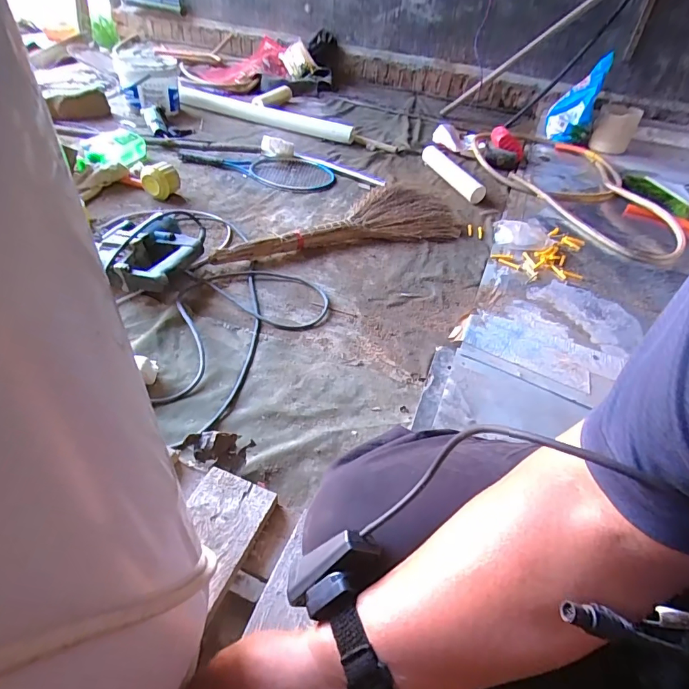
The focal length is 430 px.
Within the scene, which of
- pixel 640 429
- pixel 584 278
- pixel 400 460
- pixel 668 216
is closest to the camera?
pixel 640 429

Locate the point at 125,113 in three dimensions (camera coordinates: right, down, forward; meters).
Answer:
(-0.835, -0.882, 1.632)

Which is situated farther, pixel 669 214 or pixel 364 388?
pixel 669 214

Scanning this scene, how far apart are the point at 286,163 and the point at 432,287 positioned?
0.725 meters

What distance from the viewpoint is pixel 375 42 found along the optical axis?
81.18 inches

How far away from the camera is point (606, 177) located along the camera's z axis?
1.563 meters

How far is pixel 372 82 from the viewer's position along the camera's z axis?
2.095 metres

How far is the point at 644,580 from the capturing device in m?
0.218

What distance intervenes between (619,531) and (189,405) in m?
0.643

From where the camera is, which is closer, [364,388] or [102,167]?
[364,388]

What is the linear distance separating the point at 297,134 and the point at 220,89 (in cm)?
50.7

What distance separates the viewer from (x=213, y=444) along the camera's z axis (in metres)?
0.622

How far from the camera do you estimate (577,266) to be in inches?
45.37

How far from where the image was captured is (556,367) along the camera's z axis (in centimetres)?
85.9

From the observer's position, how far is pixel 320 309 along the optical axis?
0.934 metres

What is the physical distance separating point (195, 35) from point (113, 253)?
2074 millimetres

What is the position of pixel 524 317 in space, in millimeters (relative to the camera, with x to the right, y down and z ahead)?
(406, -62, 966)

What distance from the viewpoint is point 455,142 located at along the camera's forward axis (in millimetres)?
1670

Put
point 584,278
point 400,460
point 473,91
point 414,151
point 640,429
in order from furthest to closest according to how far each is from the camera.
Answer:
point 473,91 → point 414,151 → point 584,278 → point 400,460 → point 640,429

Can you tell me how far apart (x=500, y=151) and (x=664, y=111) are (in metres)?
0.802

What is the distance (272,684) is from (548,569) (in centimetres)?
18.7

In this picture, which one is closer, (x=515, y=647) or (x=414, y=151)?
(x=515, y=647)

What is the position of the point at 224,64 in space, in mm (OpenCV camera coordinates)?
(-615, -1433, 2188)
